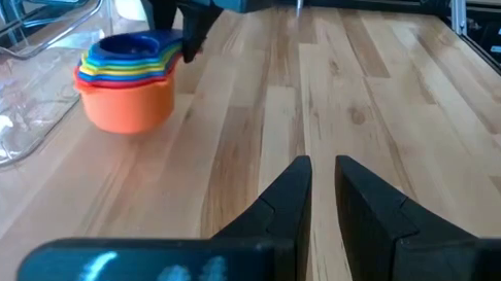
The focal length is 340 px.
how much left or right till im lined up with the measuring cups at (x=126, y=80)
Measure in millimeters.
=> left 153
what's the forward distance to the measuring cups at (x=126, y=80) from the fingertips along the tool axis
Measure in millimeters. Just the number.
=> 174
